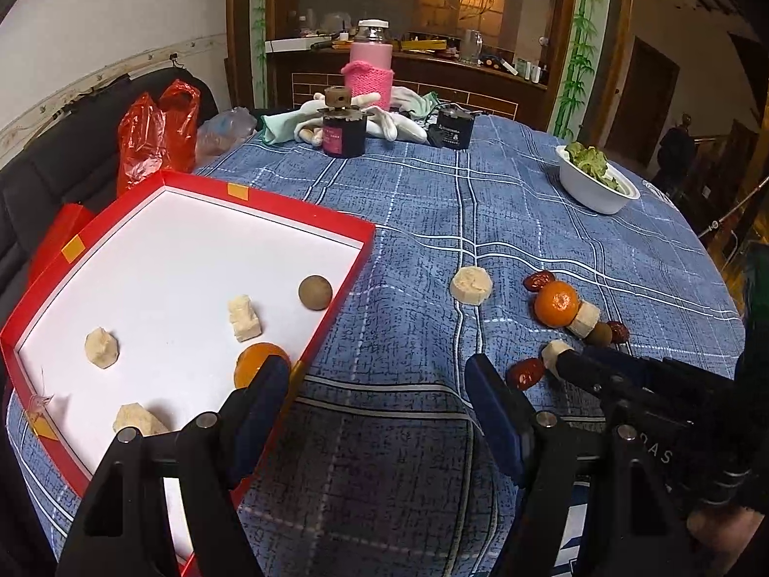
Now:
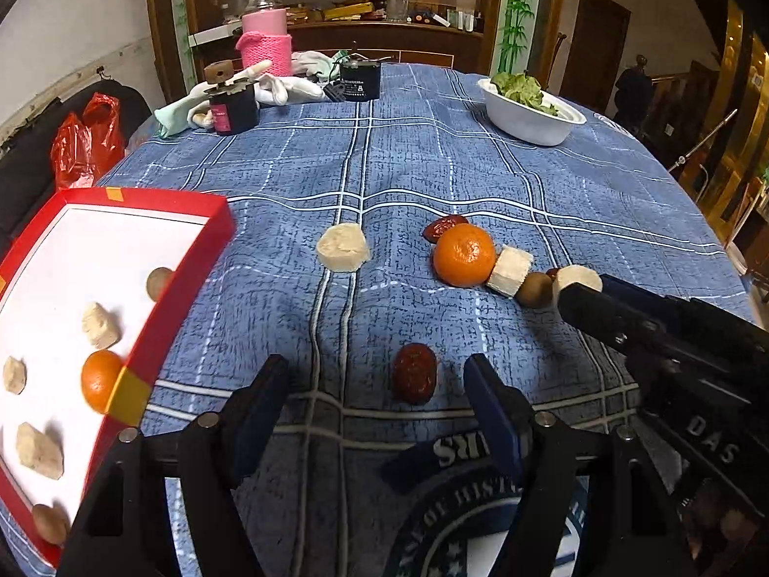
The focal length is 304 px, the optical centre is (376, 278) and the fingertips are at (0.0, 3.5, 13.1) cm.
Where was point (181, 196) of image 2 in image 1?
[322, 212]
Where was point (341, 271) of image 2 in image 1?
[467, 303]
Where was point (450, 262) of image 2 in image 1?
[550, 308]
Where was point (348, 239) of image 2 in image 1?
[478, 280]
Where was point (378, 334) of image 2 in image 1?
[500, 358]
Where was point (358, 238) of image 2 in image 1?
[486, 280]
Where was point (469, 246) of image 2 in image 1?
[564, 298]
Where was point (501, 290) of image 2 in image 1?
[577, 333]
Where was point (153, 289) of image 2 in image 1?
[308, 293]
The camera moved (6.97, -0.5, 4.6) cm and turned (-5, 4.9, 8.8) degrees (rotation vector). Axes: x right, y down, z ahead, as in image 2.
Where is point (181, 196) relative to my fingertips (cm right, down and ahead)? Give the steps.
Same point in image 1: (322, 212)
Lens distortion: too large to triangulate
Depth by eye ≈ 17.9 cm
Right of the camera ≈ -14.0 cm
Down from the camera ≈ -5.8 cm
From the fingertips = (right, down, depth) − fingertips = (-14.0, -5.8, 17.9) − (0.0, 3.5, 13.1) = (-14.0, -9.3, 4.8) cm
Between the fingers? no
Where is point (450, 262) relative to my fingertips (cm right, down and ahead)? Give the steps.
Same point in image 1: (550, 308)
Lens distortion: too large to triangulate
Depth by eye ≈ 15.5 cm
Right of the camera = (x − centre x) × depth ÷ focal length = (450 − 376) × 15.5 ÷ 304 = 3.8 cm
Down from the camera = (y − centre y) × depth ÷ focal length = (262 − 278) × 15.5 ÷ 304 = -0.8 cm
From the fingertips = (right, down, depth) − fingertips = (3.8, -0.8, 15.5) − (0.0, 3.5, 13.1) = (3.8, -4.3, 2.4) cm
Between the fingers? no
